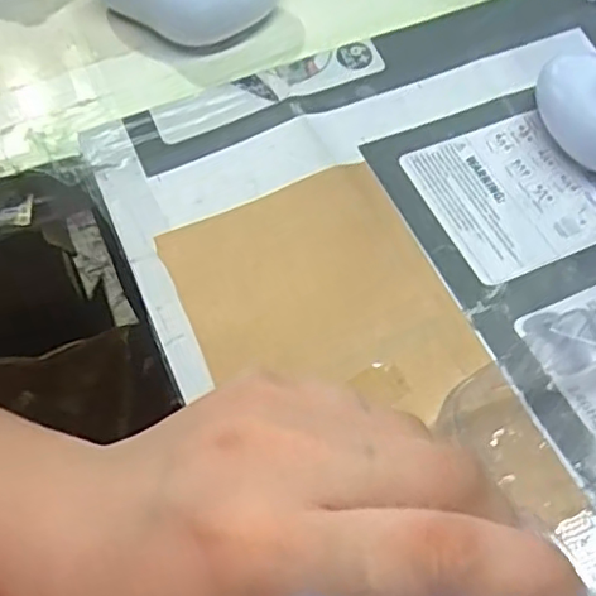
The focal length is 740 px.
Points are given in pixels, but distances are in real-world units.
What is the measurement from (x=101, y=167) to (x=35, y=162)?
34 millimetres

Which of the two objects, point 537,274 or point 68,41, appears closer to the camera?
point 537,274

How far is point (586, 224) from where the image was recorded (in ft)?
1.15

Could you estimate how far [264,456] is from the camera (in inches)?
5.72

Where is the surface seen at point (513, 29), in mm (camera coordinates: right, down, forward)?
(122, -151, 425)

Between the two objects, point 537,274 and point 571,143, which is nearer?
point 537,274

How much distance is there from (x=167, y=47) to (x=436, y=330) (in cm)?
23.6

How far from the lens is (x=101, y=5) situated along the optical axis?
46.7 centimetres

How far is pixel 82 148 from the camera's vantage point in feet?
1.28

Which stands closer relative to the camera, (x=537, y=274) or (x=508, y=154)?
(x=537, y=274)

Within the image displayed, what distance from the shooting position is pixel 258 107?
401mm

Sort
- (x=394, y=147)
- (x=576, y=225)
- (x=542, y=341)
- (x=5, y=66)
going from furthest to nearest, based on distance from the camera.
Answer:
(x=5, y=66), (x=394, y=147), (x=576, y=225), (x=542, y=341)

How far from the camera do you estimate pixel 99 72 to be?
1.397 ft

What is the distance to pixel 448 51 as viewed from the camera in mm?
416

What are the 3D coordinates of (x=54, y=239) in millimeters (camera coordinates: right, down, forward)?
(-372, -88, 1152)

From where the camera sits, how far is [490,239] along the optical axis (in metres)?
0.35

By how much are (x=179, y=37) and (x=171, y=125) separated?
0.214 ft

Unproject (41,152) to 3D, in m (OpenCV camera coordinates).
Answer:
(-0.133, -0.075, 0.393)

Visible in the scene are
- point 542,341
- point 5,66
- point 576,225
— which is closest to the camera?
point 542,341

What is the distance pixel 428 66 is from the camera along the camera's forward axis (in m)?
0.41

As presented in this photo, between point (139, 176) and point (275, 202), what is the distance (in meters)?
0.07

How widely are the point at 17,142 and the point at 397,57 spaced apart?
0.689 feet

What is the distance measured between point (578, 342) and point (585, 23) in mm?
218
